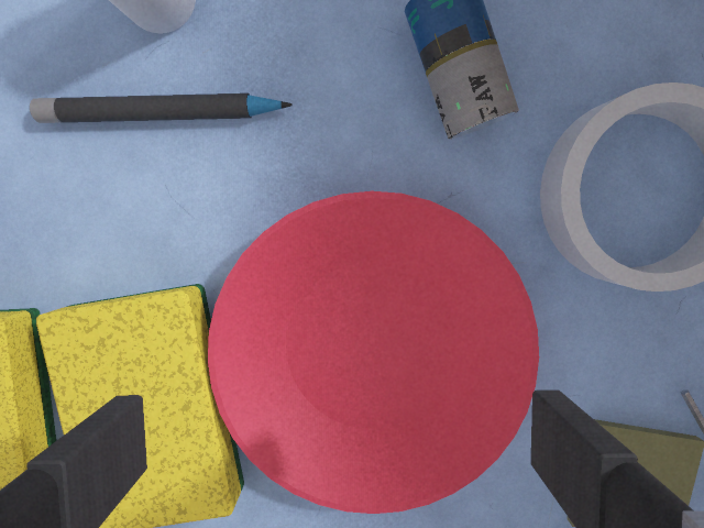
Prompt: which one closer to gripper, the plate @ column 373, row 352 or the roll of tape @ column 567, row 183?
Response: The plate.

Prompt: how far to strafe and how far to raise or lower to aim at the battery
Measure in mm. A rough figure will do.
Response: Right by 50 mm; up by 122 mm.

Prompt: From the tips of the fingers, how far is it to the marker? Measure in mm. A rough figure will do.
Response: 176 mm.

